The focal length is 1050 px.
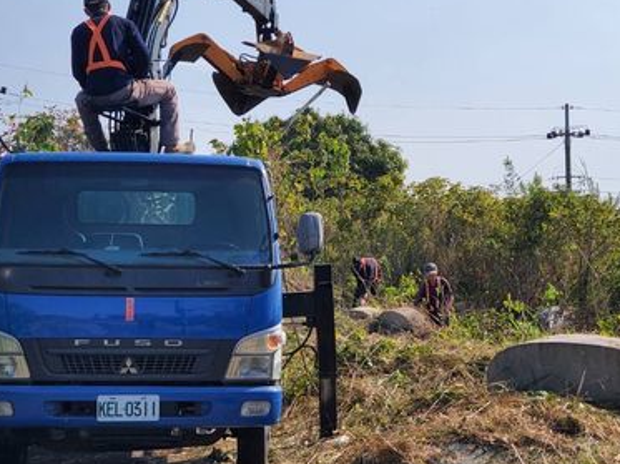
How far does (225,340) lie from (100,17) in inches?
116

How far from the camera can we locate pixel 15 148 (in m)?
15.0

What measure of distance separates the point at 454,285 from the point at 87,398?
11.9 meters

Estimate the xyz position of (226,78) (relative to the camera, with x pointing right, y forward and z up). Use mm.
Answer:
(-828, 10550, 1526)

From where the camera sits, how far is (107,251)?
6.97 metres

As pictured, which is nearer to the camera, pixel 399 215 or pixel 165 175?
pixel 165 175

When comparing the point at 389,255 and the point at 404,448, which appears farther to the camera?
the point at 389,255

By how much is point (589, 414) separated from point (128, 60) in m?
4.41

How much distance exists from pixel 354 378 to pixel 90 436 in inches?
126

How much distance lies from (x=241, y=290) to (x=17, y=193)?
64.7 inches

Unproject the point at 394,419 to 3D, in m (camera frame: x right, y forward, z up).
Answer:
(0.66, 8.18, -1.46)

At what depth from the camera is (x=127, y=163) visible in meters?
7.25

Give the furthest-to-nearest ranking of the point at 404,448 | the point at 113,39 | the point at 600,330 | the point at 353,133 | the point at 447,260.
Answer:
the point at 353,133 > the point at 447,260 > the point at 600,330 > the point at 113,39 > the point at 404,448

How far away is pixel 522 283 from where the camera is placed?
16867 millimetres

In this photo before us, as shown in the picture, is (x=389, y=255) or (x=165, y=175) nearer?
(x=165, y=175)

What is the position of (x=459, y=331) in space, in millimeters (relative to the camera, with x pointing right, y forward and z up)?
(1626, 11424, -1084)

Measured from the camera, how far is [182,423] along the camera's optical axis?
677cm

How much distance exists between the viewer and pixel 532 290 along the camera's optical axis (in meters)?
16.6

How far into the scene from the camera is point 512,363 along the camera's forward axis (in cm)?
790

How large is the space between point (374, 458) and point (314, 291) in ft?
6.19

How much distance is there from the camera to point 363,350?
32.7ft

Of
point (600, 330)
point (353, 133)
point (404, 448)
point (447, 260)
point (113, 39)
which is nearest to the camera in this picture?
point (404, 448)

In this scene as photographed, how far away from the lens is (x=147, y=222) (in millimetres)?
7260
